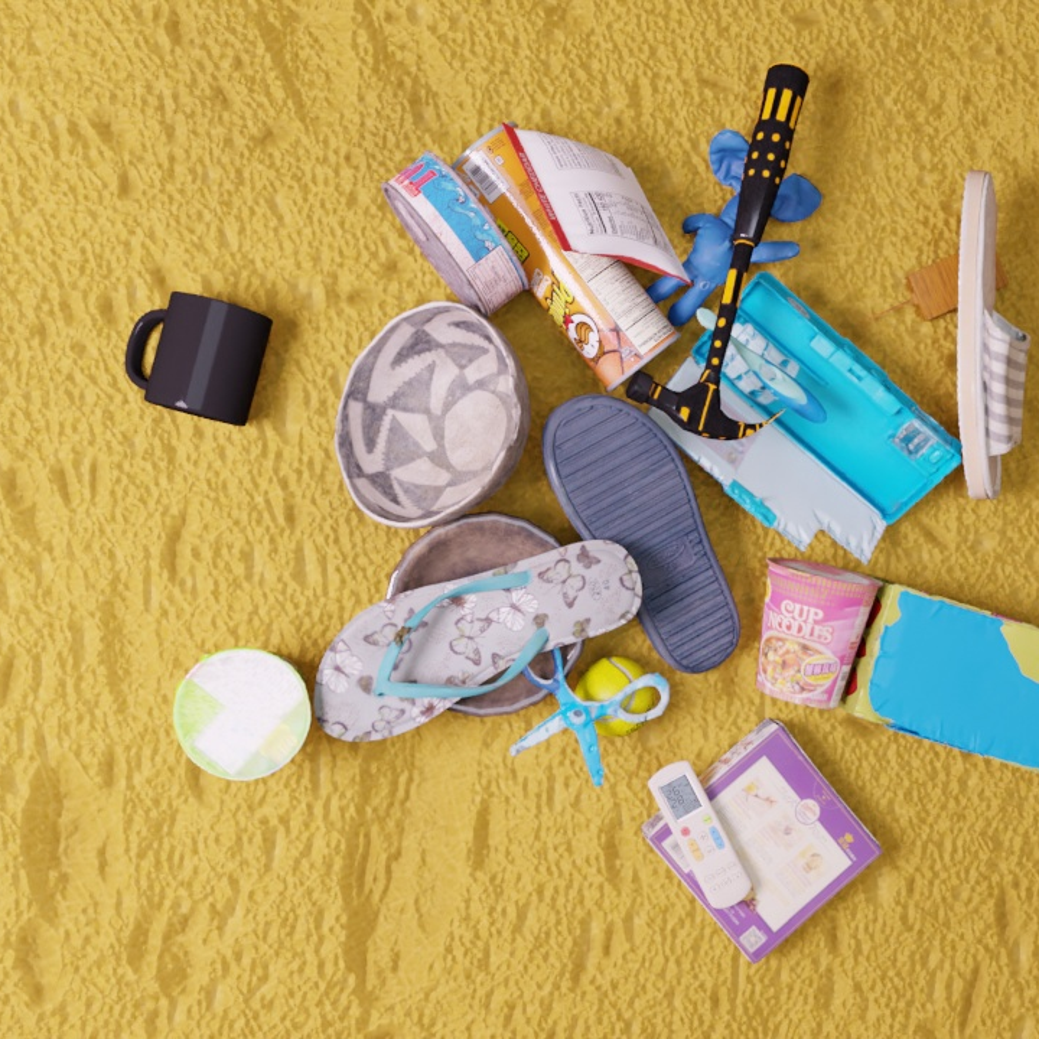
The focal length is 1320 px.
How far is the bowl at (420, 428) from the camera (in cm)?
104.3
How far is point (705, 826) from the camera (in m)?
1.067
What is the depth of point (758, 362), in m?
1.040
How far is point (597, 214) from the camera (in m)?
1.014
